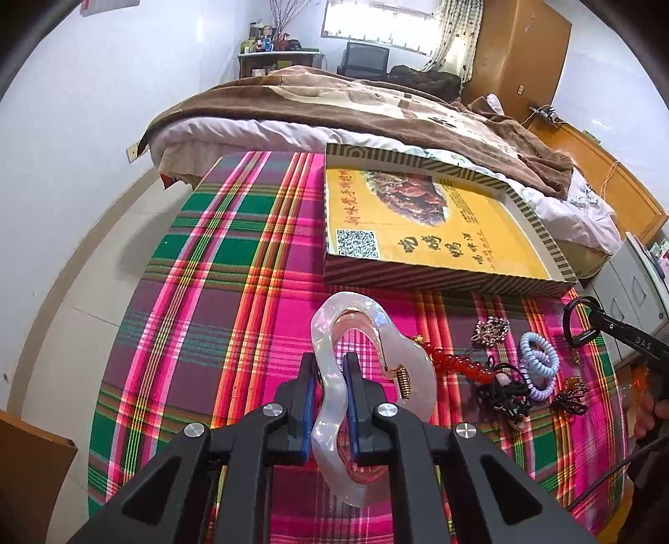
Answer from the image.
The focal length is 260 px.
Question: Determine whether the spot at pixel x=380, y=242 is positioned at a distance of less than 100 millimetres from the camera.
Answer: No.

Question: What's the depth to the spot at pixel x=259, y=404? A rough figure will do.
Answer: About 148 millimetres.

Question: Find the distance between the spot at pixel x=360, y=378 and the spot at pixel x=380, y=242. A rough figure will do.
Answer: About 178 millimetres.

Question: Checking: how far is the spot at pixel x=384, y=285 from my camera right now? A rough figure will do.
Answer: About 211 millimetres.

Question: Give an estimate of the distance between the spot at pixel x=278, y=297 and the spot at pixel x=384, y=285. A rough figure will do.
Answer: About 87 millimetres.

